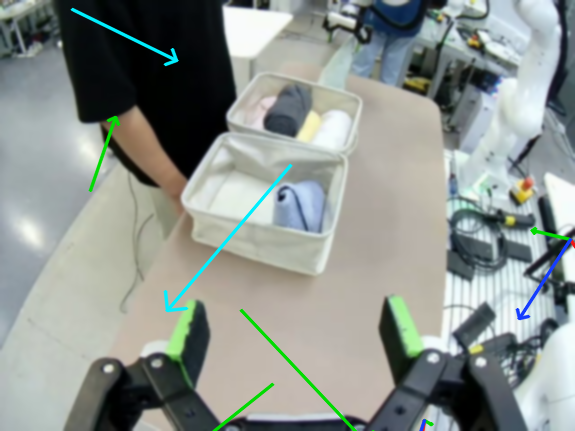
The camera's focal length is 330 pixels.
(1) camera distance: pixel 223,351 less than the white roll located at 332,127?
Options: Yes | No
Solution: Yes
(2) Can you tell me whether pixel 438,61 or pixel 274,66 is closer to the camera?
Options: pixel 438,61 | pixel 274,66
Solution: pixel 438,61
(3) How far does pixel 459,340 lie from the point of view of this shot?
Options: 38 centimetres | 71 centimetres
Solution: 71 centimetres
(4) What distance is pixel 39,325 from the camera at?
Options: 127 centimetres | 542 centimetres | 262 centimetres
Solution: 127 centimetres
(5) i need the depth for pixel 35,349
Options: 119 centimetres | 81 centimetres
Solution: 119 centimetres
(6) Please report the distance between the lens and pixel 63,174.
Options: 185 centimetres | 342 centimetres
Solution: 185 centimetres
